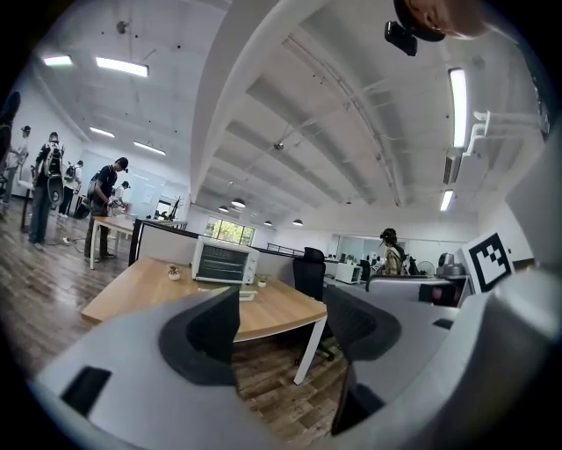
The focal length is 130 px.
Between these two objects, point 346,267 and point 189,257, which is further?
point 346,267

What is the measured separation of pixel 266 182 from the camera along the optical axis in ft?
16.06

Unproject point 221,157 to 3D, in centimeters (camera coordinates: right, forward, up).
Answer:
(-207.4, 390.0, 216.4)

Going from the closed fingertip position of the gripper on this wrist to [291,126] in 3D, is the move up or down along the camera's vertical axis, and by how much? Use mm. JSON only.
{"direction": "up", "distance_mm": 2078}

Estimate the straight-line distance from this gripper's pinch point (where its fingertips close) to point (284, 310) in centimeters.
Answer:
69.3

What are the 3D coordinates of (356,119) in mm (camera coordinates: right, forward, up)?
(1229, 1748, 1774)

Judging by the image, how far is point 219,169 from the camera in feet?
15.16

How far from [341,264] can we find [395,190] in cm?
337.3

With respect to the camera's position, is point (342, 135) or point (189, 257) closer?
point (189, 257)

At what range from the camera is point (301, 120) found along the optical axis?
7.899 ft

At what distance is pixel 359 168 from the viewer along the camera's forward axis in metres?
3.33

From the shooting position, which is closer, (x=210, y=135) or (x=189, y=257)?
(x=189, y=257)

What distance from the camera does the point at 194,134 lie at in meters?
1.29

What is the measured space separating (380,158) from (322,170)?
1854 mm

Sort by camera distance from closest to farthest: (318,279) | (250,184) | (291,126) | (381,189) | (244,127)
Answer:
(318,279) → (291,126) → (244,127) → (381,189) → (250,184)

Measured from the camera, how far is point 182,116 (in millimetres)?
2334

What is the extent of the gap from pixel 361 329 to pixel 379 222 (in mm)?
5782

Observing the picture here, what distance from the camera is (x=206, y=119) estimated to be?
3.477 ft

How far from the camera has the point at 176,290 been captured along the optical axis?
0.51 m

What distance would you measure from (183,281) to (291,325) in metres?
0.64

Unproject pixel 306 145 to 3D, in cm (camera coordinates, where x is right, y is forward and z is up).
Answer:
(58.3, 307.9, 198.2)

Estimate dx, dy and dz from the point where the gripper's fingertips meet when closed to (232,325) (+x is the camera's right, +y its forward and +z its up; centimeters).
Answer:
(-4.2, -4.0, -1.4)

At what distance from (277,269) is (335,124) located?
2891mm

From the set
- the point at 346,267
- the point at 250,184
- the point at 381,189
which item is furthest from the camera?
the point at 250,184

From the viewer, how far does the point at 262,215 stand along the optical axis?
6.29 metres

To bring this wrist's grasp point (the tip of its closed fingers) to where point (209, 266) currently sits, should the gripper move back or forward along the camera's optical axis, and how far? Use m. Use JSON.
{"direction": "forward", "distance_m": 0.659}

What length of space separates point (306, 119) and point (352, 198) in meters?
3.81
